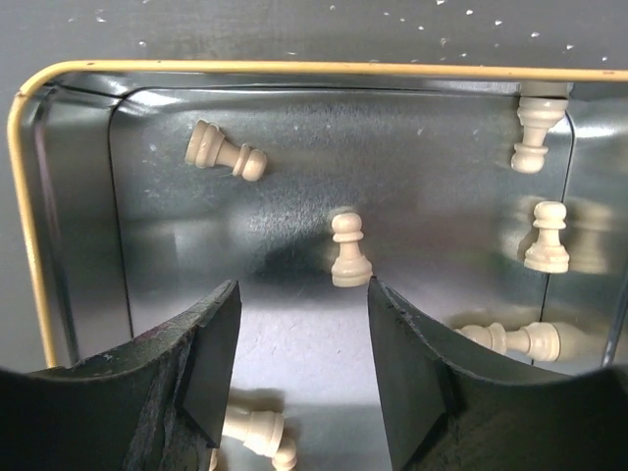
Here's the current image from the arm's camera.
From the viewpoint of this photo, the spot at pixel x=49, y=254 is 0.106 m away.
The camera is separated from the spot at pixel x=498, y=48 by 0.146 m.
Along the camera's viewing axis, the spot at pixel x=208, y=224 is 0.155 m out.
The additional distance from the camera to the spot at pixel x=321, y=303, beyond the spot at pixel x=411, y=46, is 0.023 m.
